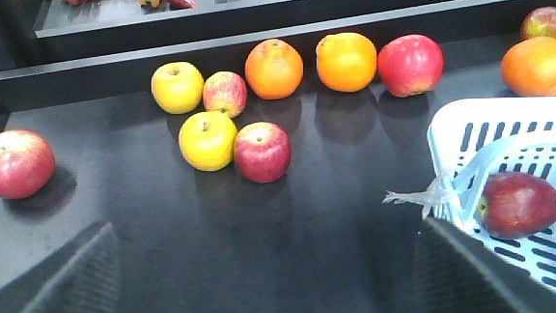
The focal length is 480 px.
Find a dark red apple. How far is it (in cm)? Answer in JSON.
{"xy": [518, 201], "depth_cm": 51.0}
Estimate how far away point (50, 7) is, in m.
1.03
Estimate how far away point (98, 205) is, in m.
0.64
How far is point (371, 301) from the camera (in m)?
0.52
